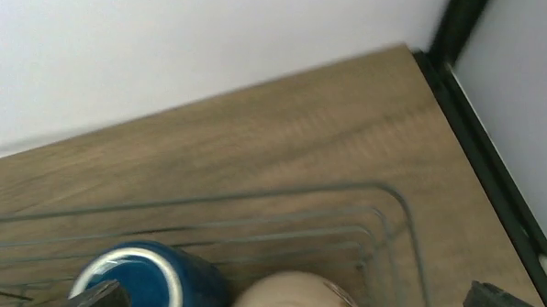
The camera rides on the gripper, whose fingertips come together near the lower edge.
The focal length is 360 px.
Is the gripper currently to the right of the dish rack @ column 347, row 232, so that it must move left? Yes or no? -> No
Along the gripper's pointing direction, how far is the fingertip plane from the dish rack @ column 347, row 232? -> 20.4 centimeters more.
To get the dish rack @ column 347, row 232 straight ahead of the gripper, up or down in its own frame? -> It's down in the gripper's frame.
